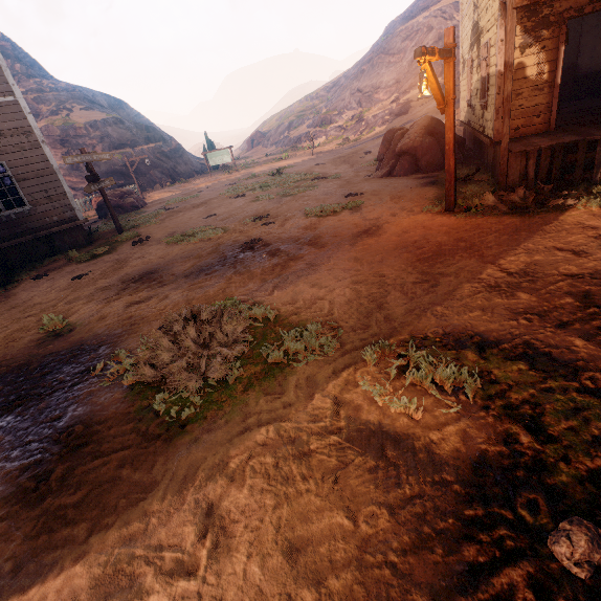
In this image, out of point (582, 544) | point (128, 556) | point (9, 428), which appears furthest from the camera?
point (9, 428)

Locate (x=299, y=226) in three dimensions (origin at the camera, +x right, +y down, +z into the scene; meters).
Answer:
(-0.01, -2.04, 9.24)

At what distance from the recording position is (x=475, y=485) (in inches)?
90.4

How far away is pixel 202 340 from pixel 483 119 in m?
11.0

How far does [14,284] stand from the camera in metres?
10.1

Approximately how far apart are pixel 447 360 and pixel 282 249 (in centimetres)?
511

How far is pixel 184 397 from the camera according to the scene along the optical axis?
11.9ft

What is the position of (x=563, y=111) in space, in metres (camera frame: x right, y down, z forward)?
(8.81, -6.33, 11.23)

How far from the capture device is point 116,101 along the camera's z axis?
47338mm

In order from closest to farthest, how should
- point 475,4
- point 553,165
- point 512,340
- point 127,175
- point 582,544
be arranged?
1. point 582,544
2. point 512,340
3. point 553,165
4. point 475,4
5. point 127,175

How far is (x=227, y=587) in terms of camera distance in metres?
2.05

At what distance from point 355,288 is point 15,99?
12.9 m

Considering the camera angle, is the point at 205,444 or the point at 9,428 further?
the point at 9,428

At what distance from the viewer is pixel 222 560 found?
7.20 ft

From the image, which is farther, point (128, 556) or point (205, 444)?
point (205, 444)

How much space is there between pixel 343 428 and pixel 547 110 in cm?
948

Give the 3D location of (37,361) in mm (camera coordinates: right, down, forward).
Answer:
(-4110, 952, 5219)

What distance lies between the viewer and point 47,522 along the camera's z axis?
8.62ft

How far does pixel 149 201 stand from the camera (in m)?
23.1

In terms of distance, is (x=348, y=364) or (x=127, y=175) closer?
(x=348, y=364)

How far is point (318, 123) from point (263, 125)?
2814 cm

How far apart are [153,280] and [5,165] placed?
7.91 meters

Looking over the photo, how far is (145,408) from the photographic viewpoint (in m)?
3.62
